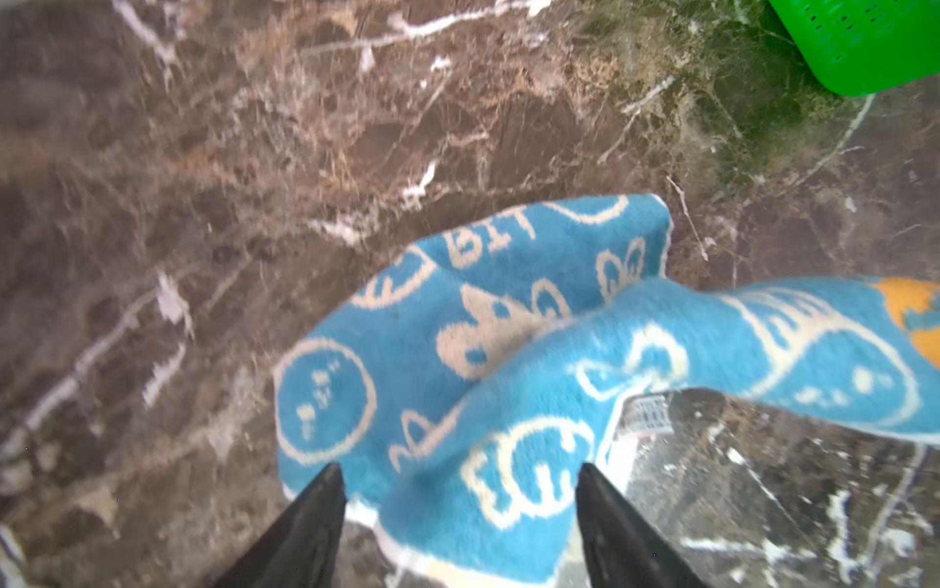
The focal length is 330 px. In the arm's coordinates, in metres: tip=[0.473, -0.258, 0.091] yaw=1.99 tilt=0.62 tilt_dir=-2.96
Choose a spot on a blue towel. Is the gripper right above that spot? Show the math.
Blue towel: pixel (465, 378)
Where the gripper would land: (429, 419)
Error right in the picture ~ 0.011 m
Error up in the picture ~ 0.023 m
Picture right, in the arm's axes = (cos(yaw), sin(yaw)) = (cos(1.99), sin(1.99)) = (-0.407, 0.913)
Picture up, in the arm's axes = (-sin(yaw), cos(yaw)) = (-0.913, -0.407)
Move = error right * picture right + error up * picture up = 0.011 * (-0.407, 0.913) + 0.023 * (-0.913, -0.407) = (-0.025, 0.001) m
Goal = tip + move = (0.473, -0.258) + (-0.025, 0.001) = (0.448, -0.257) m
Length of the move = sqrt((-0.025)**2 + 0.001**2) = 0.025 m
Lined up (within 0.02 m)? 0.025 >= 0.02, so no
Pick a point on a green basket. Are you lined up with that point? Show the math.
Green basket: pixel (847, 27)
Where the gripper would land: (429, 419)
Error right in the picture ~ 0.255 m
Error up in the picture ~ 0.215 m
Picture right, in the arm's axes = (cos(yaw), sin(yaw)) = (cos(1.99), sin(1.99)) = (-0.407, 0.913)
Picture up, in the arm's axes = (-sin(yaw), cos(yaw)) = (-0.913, -0.407)
Move = error right * picture right + error up * picture up = 0.255 * (-0.407, 0.913) + 0.215 * (-0.913, -0.407) = (-0.300, 0.145) m
Goal = tip + move = (0.473, -0.258) + (-0.300, 0.145) = (0.173, -0.113) m
Length of the move = sqrt((-0.300)**2 + 0.145**2) = 0.333 m
Lined up (within 0.02 m)? 0.333 >= 0.02, so no
